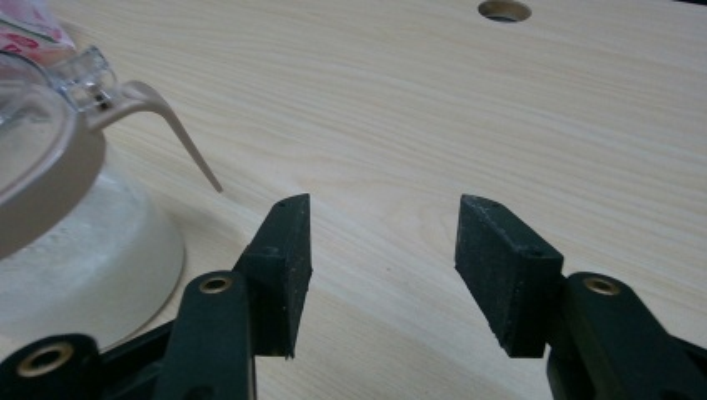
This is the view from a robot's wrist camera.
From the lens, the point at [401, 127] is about 25.1 cm away.
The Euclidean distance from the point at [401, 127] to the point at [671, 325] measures 17.7 cm.
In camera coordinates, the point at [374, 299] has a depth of 17.6 cm.
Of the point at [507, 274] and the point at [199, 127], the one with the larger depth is the point at [199, 127].
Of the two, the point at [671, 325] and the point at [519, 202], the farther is the point at [519, 202].
